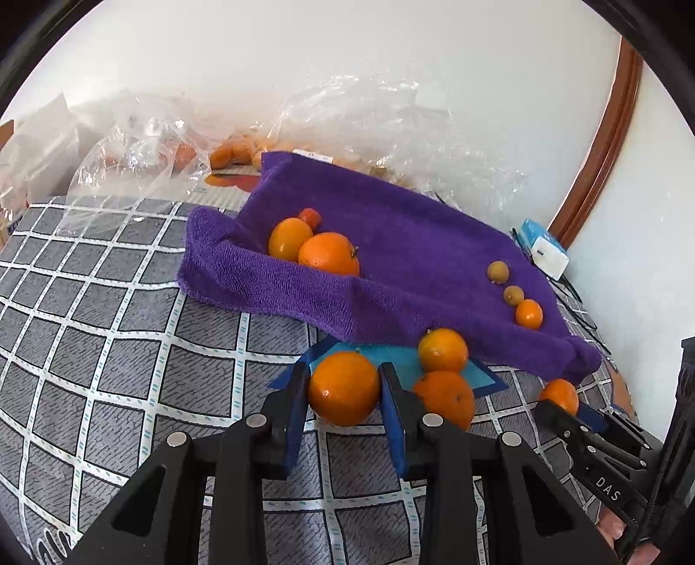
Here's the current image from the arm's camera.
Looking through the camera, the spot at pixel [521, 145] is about 15 in away.
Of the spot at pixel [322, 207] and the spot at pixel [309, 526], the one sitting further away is the spot at pixel [322, 207].
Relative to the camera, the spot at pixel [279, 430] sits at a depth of 3 in.
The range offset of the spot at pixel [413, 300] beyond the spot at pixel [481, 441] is 3 in.
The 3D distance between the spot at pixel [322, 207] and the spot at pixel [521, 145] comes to 18 in.
